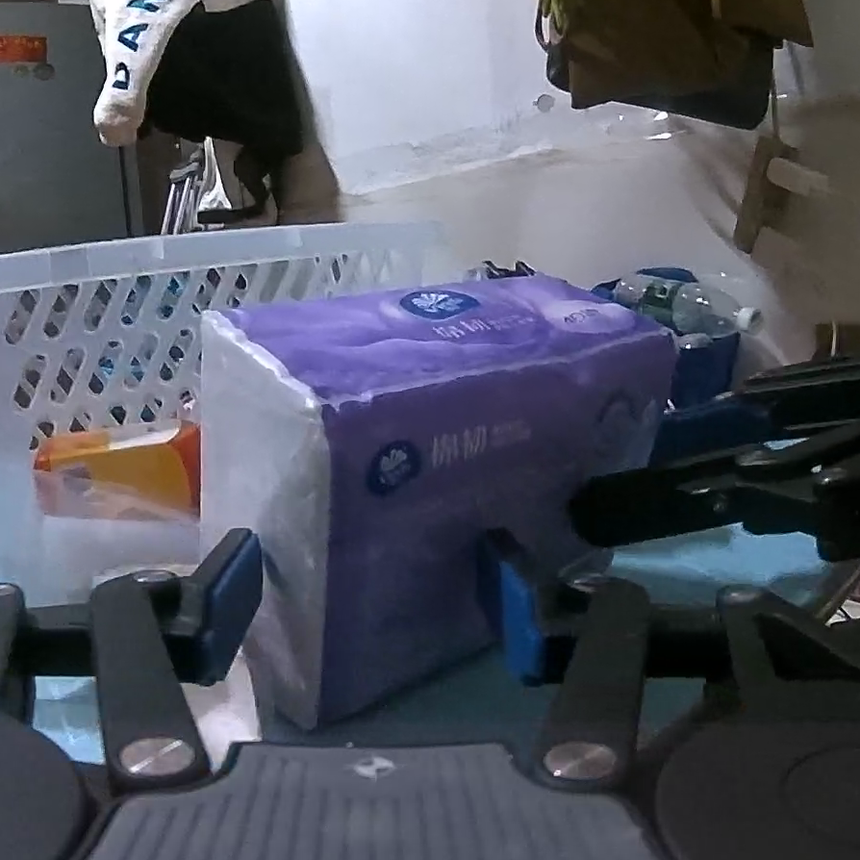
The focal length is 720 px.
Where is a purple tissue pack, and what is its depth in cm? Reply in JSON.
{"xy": [442, 458], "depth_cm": 15.0}
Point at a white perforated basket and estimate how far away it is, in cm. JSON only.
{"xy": [135, 352], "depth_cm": 29.0}
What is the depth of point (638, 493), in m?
0.170
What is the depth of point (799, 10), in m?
0.567
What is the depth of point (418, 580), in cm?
16.1
